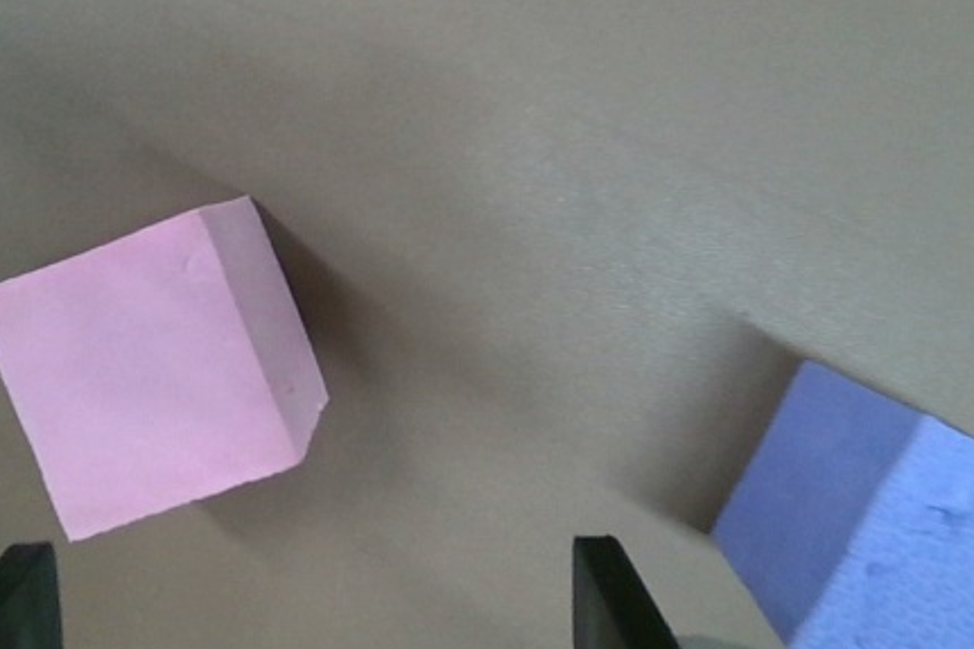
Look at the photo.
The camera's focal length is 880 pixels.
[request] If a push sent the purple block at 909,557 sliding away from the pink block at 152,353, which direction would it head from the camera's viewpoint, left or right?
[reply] right
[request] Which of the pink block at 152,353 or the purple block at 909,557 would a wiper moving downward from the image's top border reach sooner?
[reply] the pink block
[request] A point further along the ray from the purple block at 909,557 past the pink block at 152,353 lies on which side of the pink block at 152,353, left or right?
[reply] left
